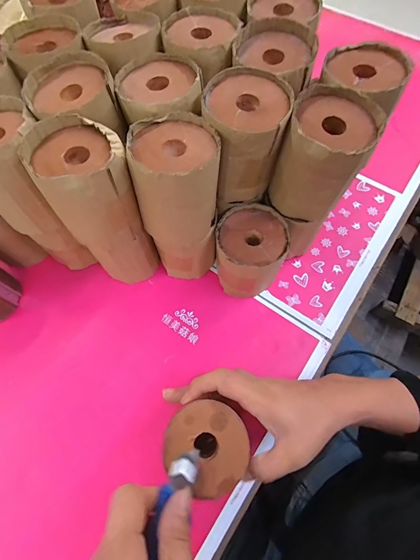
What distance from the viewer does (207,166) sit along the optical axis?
257 mm

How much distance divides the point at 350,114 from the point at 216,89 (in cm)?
12.9

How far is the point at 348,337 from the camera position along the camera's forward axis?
0.569m

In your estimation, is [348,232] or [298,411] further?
[348,232]

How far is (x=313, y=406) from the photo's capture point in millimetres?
285

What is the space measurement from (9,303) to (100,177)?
0.274m

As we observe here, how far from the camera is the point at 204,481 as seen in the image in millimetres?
265

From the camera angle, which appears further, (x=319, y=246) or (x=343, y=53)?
(x=319, y=246)

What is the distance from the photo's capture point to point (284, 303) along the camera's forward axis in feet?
1.408

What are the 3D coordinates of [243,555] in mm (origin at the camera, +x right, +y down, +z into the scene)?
(42, 345, 381)

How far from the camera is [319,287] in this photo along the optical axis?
1.433ft

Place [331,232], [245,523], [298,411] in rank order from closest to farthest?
[298,411]
[245,523]
[331,232]

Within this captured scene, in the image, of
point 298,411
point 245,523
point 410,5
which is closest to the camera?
point 298,411

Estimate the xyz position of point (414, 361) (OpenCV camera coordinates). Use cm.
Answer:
(69.8, 27.7, 103.4)

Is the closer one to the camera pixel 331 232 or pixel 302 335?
pixel 302 335

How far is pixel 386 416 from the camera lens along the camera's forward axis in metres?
0.289

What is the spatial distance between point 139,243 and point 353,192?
14.24 inches

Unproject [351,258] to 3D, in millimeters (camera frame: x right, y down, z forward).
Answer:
(213, -33, 454)

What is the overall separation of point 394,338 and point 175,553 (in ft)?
3.629

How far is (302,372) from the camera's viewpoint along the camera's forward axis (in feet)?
1.283

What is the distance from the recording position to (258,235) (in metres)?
0.366

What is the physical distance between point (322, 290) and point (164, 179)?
28.8 centimetres

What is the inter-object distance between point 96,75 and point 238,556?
1.893 feet
